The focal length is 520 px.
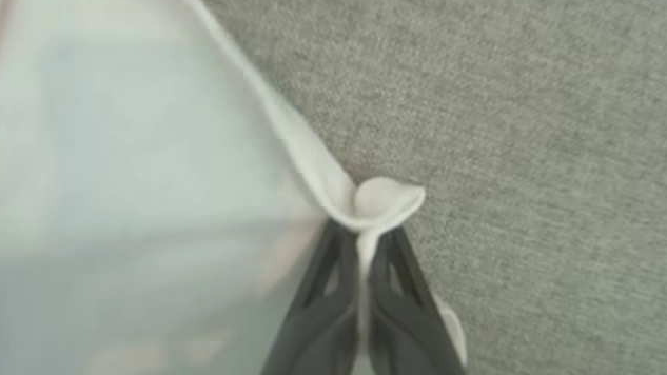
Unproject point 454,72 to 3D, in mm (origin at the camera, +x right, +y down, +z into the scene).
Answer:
(22, -21, 91)

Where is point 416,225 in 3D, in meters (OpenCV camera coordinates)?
(0.015, 0.007, 0.094)

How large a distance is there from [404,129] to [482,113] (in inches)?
0.60

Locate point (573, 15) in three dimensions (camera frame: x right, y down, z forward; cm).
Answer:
(4.5, -3.2, 9.5)

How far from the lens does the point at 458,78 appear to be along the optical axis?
0.301ft

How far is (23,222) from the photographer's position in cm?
8.5

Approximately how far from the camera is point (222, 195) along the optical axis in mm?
89

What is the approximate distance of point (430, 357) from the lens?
0.226 feet

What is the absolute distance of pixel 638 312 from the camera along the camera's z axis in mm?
107

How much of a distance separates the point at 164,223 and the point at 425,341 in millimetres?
47

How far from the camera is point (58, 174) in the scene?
3.33 inches

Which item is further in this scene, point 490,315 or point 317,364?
point 490,315

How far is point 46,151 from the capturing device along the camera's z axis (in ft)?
0.275

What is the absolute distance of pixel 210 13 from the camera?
82 millimetres

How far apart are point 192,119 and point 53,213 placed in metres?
0.028

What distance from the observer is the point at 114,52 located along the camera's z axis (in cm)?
8.2

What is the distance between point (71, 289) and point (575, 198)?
3.70 inches

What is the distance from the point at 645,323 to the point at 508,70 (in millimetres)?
63

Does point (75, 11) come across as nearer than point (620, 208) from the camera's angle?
Yes
